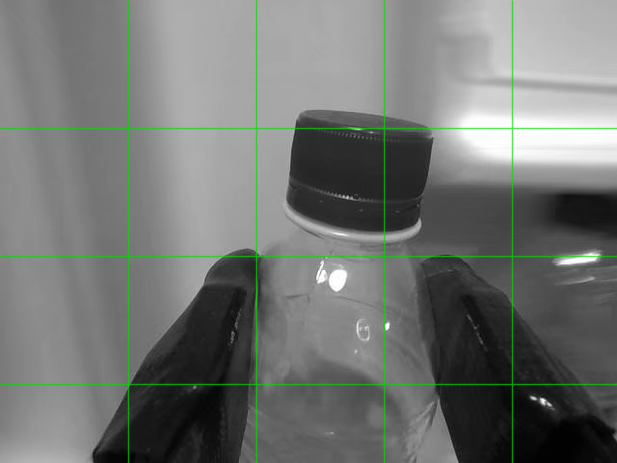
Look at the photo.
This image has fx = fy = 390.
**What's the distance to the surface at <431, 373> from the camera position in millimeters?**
About 86 millimeters.

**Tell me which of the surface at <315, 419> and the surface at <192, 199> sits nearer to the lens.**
The surface at <315, 419>.

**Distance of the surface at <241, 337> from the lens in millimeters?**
About 69 millimeters.

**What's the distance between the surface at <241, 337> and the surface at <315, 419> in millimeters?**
About 33 millimeters.

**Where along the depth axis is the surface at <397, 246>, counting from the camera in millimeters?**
About 83 millimeters.

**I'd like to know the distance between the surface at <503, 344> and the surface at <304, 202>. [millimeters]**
About 42 millimeters.

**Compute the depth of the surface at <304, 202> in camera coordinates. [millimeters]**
About 76 millimeters.

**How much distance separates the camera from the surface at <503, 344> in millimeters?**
About 62 millimeters.

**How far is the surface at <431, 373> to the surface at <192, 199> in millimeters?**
About 155 millimeters.

